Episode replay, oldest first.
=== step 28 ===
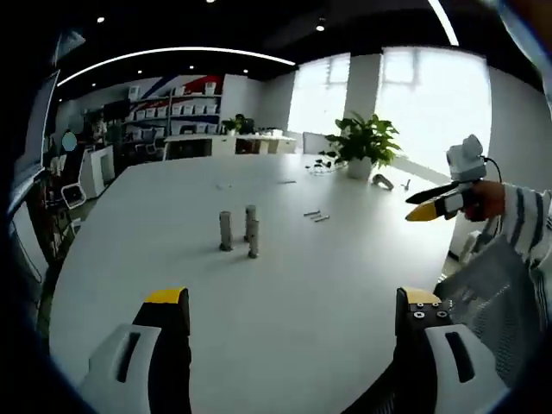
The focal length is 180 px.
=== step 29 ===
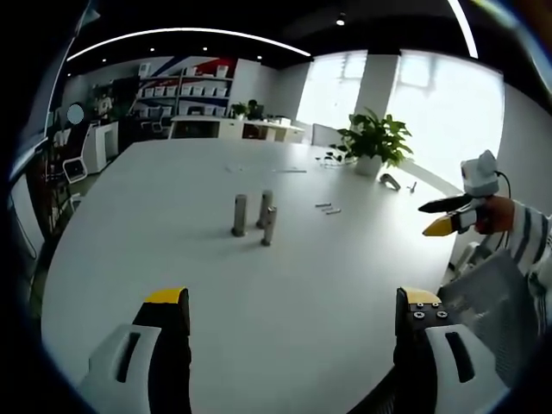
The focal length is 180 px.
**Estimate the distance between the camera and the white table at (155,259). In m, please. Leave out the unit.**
0.20

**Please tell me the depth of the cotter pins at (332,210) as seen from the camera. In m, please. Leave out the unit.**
0.44

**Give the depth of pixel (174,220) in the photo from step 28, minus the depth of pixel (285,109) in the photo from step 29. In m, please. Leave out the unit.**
-4.17

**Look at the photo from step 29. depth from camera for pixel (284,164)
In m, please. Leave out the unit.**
0.71

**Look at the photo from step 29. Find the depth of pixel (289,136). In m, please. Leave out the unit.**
3.21

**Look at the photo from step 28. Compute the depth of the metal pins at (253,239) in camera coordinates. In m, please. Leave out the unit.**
0.25

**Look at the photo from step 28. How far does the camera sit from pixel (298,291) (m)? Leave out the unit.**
0.22

